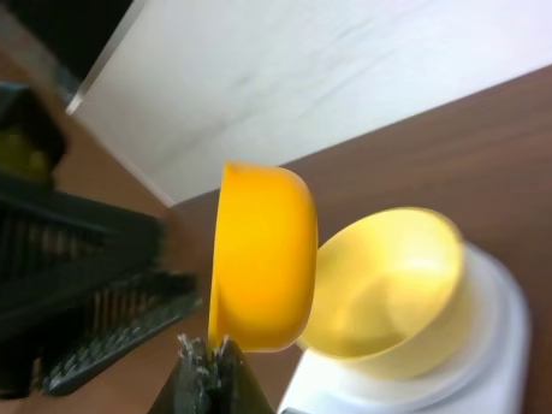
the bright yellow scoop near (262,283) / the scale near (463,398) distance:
19 cm.
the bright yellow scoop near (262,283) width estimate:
3 cm.
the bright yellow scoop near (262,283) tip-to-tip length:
5 cm.
